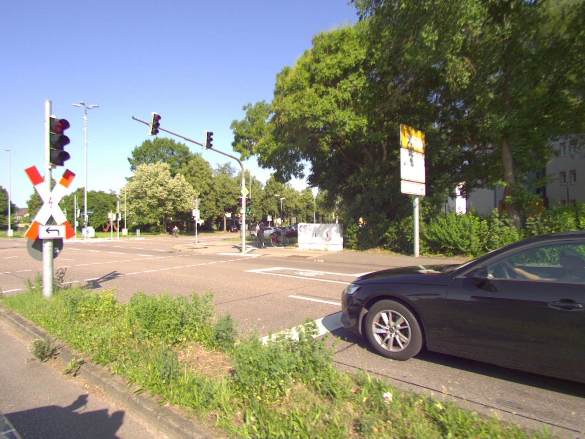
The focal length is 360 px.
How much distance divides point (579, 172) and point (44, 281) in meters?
41.3

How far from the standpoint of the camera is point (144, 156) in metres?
77.6

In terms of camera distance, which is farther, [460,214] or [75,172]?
[460,214]

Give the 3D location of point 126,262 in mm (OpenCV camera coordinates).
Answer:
(-7145, 1793, 15259)

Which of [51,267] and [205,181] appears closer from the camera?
[51,267]

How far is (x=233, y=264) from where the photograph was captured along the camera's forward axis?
48.8ft

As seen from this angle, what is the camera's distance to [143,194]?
180ft

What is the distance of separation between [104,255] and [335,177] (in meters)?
13.7

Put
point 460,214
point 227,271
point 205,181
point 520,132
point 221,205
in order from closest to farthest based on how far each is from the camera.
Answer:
point 227,271 → point 520,132 → point 460,214 → point 205,181 → point 221,205

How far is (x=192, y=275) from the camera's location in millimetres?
10817

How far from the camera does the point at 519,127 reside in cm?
1536

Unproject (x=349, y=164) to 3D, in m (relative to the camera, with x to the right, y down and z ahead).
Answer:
(3.29, -3.11, 21.60)

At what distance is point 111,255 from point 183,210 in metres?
39.4

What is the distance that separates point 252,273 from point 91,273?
5037mm

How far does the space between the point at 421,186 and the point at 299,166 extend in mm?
6414

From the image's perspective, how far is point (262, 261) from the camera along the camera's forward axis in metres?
16.7

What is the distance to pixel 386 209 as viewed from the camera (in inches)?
740

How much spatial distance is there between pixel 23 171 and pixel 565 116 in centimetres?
1762

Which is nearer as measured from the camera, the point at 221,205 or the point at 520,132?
the point at 520,132

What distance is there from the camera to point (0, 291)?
298 inches

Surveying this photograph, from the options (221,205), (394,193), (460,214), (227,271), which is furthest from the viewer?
(221,205)

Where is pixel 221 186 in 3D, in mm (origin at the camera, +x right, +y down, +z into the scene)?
(-14881, -6803, 75346)

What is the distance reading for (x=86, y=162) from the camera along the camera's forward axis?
125 ft
